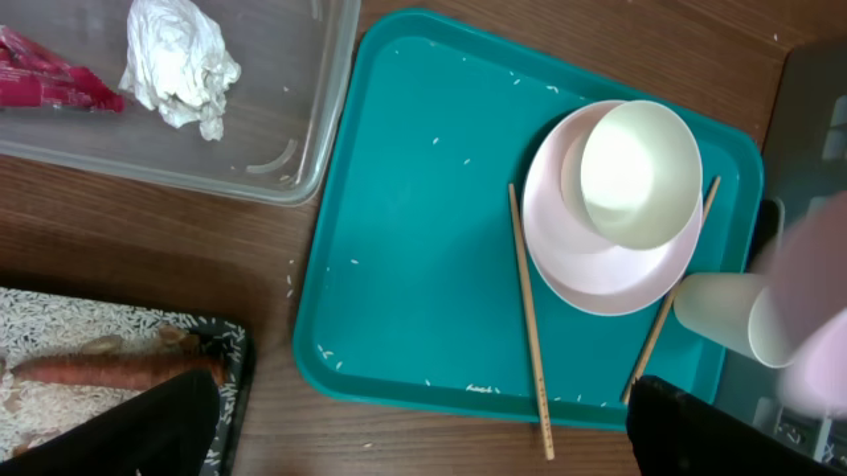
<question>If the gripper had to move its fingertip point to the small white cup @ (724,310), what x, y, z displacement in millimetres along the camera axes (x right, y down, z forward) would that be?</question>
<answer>(255, 26, 265)</answer>
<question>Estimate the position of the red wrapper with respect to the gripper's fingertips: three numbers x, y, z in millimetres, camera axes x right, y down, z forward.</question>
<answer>(-223, -125, 155)</answer>
